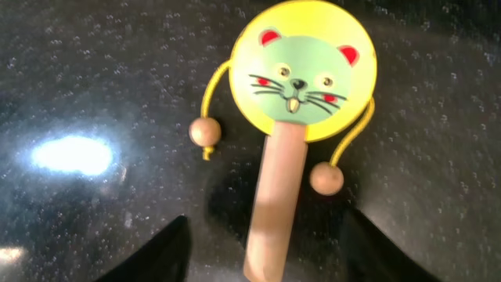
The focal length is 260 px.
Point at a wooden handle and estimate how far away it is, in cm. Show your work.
Location: (286, 147)
Edge pixels: (254, 199), (295, 207)
Apparent size = sqrt((295 - 254)^2 + (207 - 199)^2) = 42 px
Physical size: about 1.5 cm
Depth = focal length * physical size / apparent size = 260 * 1.5 / 42 = 9.3 cm
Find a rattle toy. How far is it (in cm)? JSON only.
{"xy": [301, 65], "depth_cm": 8.4}
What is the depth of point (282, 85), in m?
0.086
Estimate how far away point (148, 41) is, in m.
0.107
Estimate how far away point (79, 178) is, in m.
0.119
